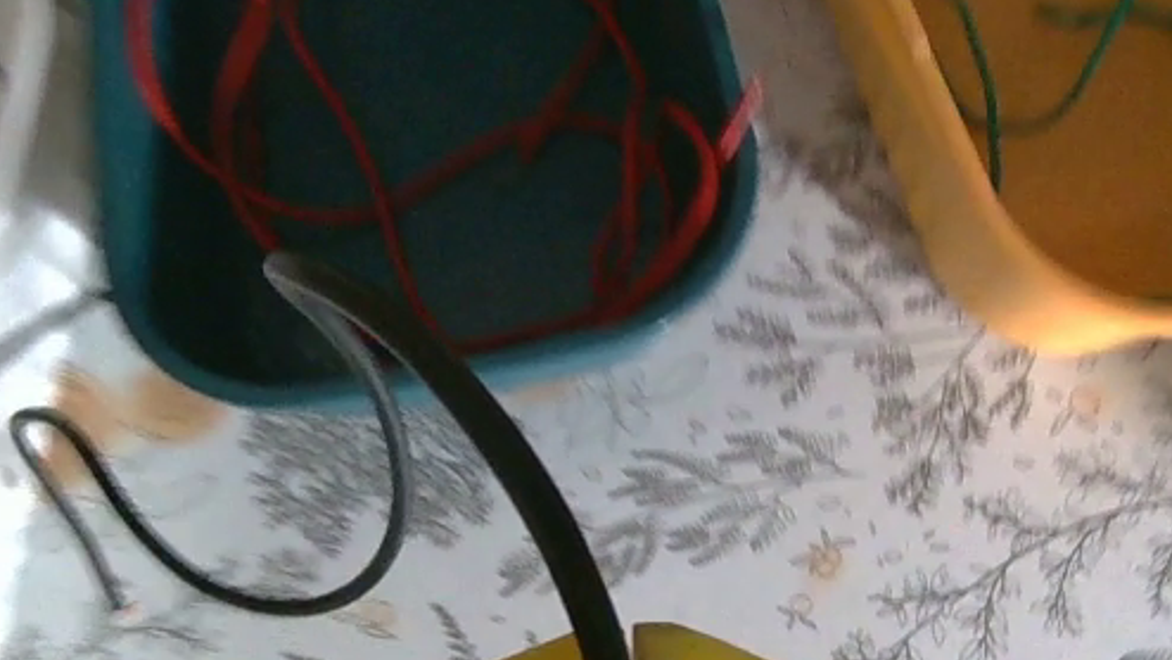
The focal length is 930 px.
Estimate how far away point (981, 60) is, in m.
0.310
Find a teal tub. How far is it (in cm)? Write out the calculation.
Pixel: (183, 354)
Endpoints: (96, 91), (736, 61)
Apparent size = √((736 - 96)² + (91 - 61)²) = 641 px
Physical size ≈ 16.5 cm
Distance from the camera = focal length × physical size / apparent size = 930 × 16.5 / 641 = 23.9 cm
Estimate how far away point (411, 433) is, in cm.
27.7
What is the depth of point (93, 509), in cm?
26.8
